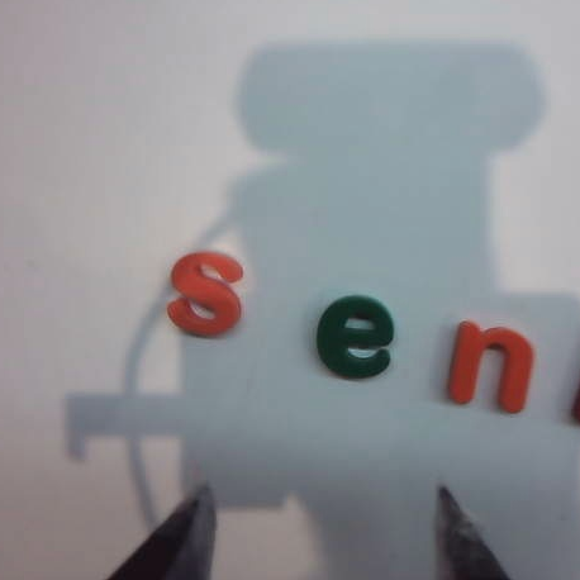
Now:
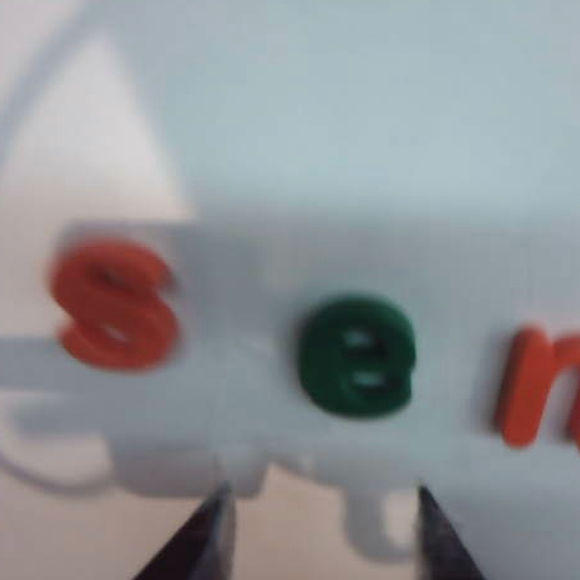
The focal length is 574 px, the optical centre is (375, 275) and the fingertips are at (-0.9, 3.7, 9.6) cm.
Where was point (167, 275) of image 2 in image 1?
[241, 274]
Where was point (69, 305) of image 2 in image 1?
[180, 287]
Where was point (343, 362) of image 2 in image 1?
[346, 336]
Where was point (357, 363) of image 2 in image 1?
[355, 336]
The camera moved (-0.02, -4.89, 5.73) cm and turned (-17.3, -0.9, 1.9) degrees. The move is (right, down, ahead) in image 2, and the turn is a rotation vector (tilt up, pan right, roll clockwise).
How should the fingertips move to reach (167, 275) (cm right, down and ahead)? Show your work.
Match in image 1: (241, 274)
Lens distortion: small
Corrected for the turn = (241, 274) rotated by (17.3, 0.9, -1.9) degrees = (242, 100)
Disparity in y = 100 - 275 = -175 px
Pixels from centre = 100 - 275 = -175 px
Depth = (focal length * move down - pixels from centre * move ahead) / disparity = (574 * (-4.89) - (-175) * 5.73) / (-175) = (-2806.86 - (-1002.75)) / (-175) = -1804.11 / (-175) = 10.3 cm
Right of the camera = (x - centre x) * depth / focal length = (167 - 375) * 10.3 / 574 = -3.7 cm
Down from the camera = (y - centre y) * depth / focal length = (275 - 275) * 10.3 / 574 = 0.0 cm
From the fingertips = (right, down, depth) - fingertips = (-3.7, 0.0, 10.3) - (-0.9, 3.7, 9.6) = (-2.8, -3.7, 0.7) cm
Between the fingers? no
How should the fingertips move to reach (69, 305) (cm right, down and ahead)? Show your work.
Match in image 1: (180, 287)
Lens distortion: small
Corrected for the turn = (180, 287) rotated by (17.3, 0.9, -1.9) degrees = (180, 116)
Disparity in y = 116 - 305 = -189 px
Pixels from centre = 116 - 275 = -159 px
Depth = (focal length * move down - pixels from centre * move ahead) / disparity = (574 * (-4.89) - (-159) * 5.73) / (-189) = (-2806.86 - (-911.07)) / (-189) = -1895.79 / (-189) = 10.0 cm
Right of the camera = (x - centre x) * depth / focal length = (69 - 375) * 10.0 / 574 = -5.3 cm
Down from the camera = (y - centre y) * depth / focal length = (305 - 275) * 10.0 / 574 = 0.5 cm
From the fingertips = (right, down, depth) - fingertips = (-5.3, 0.5, 10.0) - (-0.9, 3.7, 9.6) = (-4.4, -3.2, 0.4) cm
Between the fingers? no
